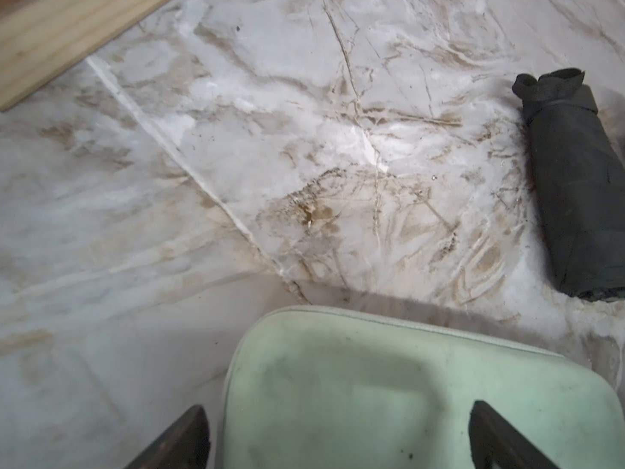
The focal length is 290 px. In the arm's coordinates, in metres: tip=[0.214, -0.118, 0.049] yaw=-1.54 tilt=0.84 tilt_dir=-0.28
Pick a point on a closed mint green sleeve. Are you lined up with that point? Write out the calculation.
Closed mint green sleeve: pixel (402, 409)
Spot straight below the gripper: (341, 417)
Offset right in the picture: about 0.020 m
Offset up in the picture: about 0.001 m
Picture right, in the arm's axes = (cos(yaw), sin(yaw)) = (cos(-1.54), sin(-1.54)) = (0.031, -1.000)
Picture up, in the arm's axes = (-sin(yaw), cos(yaw)) = (1.000, 0.031)
Move = offset right * picture right + offset up * picture up = 0.020 * (0.031, -1.000) + 0.001 * (1.000, 0.031) = (0.002, -0.020) m
Target = tip + move = (0.214, -0.118) + (0.002, -0.020) = (0.216, -0.138) m
Distance to move = sqrt(0.002^2 + (-0.020)^2) = 0.02010 m
Lined up (within 0.02 m)? 0.02010 >= 0.02, so no
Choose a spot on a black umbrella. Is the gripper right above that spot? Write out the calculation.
Black umbrella: pixel (579, 196)
Spot straight below the gripper: (341, 417)
Offset right in the picture: about 0.159 m
Offset up in the picture: about 0.106 m
Picture right, in the arm's axes = (cos(yaw), sin(yaw)) = (cos(-1.54), sin(-1.54)) = (0.031, -1.000)
Picture up, in the arm's axes = (-sin(yaw), cos(yaw)) = (1.000, 0.031)
Move = offset right * picture right + offset up * picture up = 0.159 * (0.031, -1.000) + 0.106 * (1.000, 0.031) = (0.111, -0.156) m
Target = tip + move = (0.214, -0.118) + (0.111, -0.156) = (0.325, -0.274) m
Distance to move = sqrt(0.111^2 + (-0.156)^2) = 0.191 m
Lined up (within 0.02 m)? 0.191 >= 0.02, so no
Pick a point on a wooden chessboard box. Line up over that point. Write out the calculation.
Wooden chessboard box: pixel (24, 42)
Spot straight below the gripper: (341, 417)
Offset right in the picture: about -0.130 m
Offset up in the picture: about 0.135 m
Picture right, in the arm's axes = (cos(yaw), sin(yaw)) = (cos(-1.54), sin(-1.54)) = (0.031, -1.000)
Picture up, in the arm's axes = (-sin(yaw), cos(yaw)) = (1.000, 0.031)
Move = offset right * picture right + offset up * picture up = -0.130 * (0.031, -1.000) + 0.135 * (1.000, 0.031) = (0.131, 0.134) m
Target = tip + move = (0.214, -0.118) + (0.131, 0.134) = (0.345, 0.016) m
Distance to move = sqrt(0.131^2 + 0.134^2) = 0.187 m
Lined up already (within 0.02 m)? 0.187 >= 0.02, so no
